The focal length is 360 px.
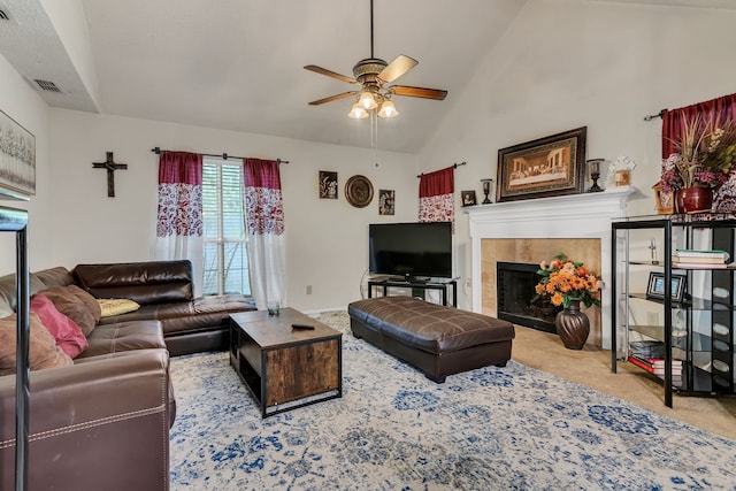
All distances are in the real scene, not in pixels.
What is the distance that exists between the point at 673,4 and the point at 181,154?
16.4ft

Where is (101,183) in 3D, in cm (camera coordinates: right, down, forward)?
(-300, -70, 404)

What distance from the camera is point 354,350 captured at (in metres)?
3.47

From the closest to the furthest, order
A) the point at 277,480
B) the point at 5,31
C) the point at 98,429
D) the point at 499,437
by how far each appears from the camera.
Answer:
the point at 98,429, the point at 277,480, the point at 499,437, the point at 5,31

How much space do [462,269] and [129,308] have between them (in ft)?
13.1

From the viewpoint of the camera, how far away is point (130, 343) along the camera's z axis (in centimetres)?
234

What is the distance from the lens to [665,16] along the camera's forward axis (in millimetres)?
3012

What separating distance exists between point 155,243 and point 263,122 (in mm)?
1983

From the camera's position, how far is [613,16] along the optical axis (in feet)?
11.0

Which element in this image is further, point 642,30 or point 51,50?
point 642,30

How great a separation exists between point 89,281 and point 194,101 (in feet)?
7.25

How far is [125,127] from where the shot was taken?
412cm

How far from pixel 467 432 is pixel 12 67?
4.26 metres

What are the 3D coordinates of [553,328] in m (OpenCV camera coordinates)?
(2.05, 0.92, 3.96)

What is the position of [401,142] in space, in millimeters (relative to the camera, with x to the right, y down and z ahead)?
(528, -1611, 5578)

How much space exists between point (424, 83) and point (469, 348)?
3330mm

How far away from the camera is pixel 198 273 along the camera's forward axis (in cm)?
444

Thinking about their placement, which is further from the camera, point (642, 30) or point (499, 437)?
point (642, 30)

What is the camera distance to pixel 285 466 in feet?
5.77

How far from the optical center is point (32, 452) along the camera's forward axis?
1.08 meters

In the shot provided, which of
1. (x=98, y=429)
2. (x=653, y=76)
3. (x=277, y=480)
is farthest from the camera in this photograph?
(x=653, y=76)

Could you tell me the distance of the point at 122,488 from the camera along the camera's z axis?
1201mm

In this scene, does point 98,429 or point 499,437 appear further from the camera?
point 499,437
